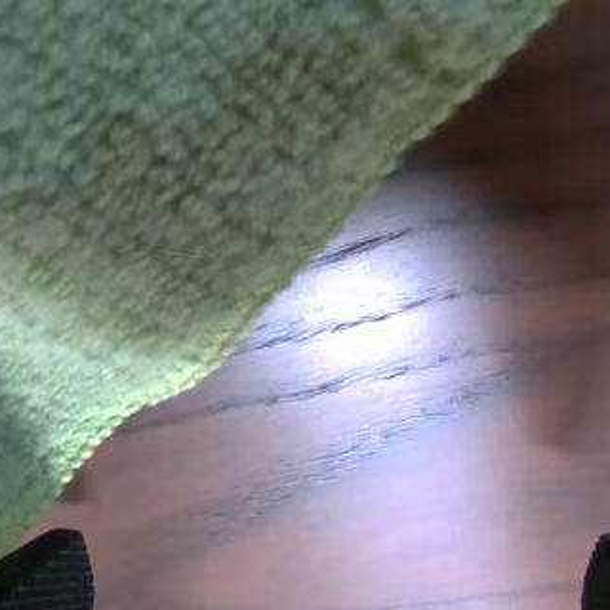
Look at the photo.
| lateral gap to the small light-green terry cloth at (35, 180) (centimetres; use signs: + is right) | -2.9 |
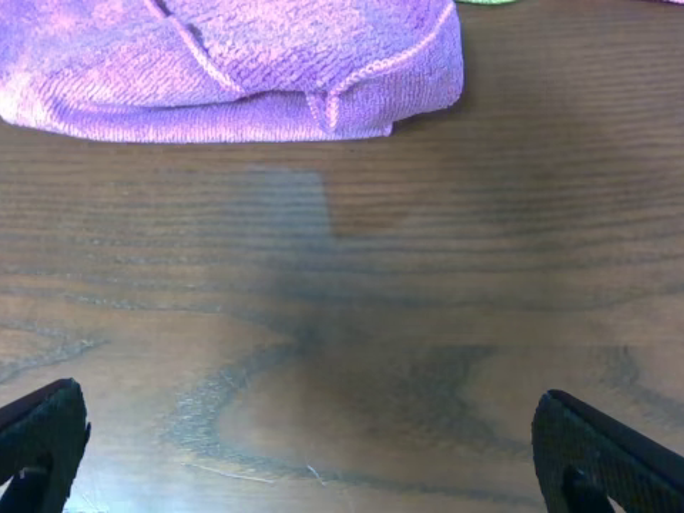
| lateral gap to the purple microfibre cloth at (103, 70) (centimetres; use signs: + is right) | -8.4 |
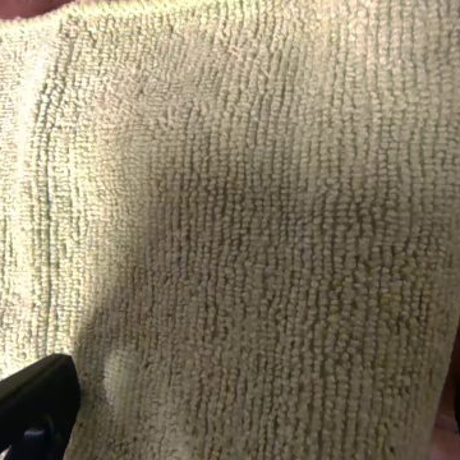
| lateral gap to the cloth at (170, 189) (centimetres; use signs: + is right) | -2.0 |
